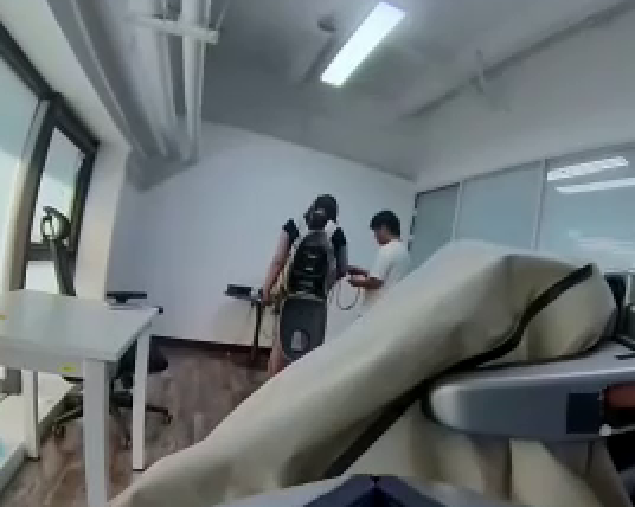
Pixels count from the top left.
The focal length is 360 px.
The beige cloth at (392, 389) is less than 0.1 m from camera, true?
Nope

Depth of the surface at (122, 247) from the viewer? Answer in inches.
145.1

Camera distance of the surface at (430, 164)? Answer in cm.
457.2

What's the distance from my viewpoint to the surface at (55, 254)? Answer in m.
1.544

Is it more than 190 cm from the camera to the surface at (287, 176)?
Yep

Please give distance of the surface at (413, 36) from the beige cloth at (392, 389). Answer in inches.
151.1

